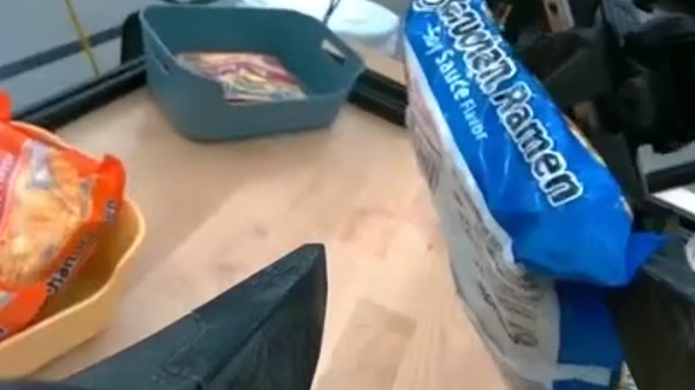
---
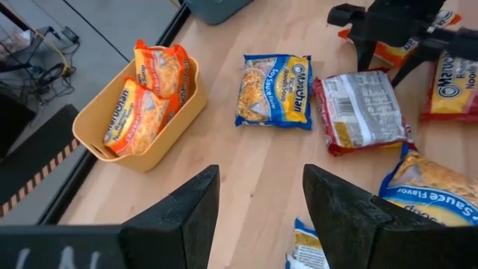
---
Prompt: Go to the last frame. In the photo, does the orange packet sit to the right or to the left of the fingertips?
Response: Left.

